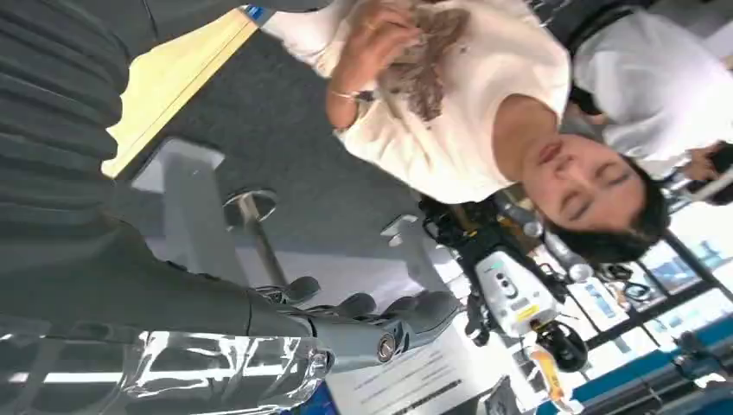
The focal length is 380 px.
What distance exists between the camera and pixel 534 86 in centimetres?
67.6

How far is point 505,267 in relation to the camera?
1.640 metres

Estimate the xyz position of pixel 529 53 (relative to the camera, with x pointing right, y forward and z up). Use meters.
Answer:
(0.297, 0.680, 0.288)

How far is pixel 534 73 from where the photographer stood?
676mm

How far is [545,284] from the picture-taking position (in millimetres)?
1574

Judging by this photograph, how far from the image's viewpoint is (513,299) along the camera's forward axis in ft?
5.276

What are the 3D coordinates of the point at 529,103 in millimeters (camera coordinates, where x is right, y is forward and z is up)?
(293, 672, 193)

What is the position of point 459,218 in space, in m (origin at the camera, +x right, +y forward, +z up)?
(0.447, 1.813, -0.039)

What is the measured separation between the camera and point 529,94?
26.63 inches

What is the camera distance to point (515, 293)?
5.275 ft

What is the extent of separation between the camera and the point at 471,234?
175.5 centimetres

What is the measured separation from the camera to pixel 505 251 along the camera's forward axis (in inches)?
65.14
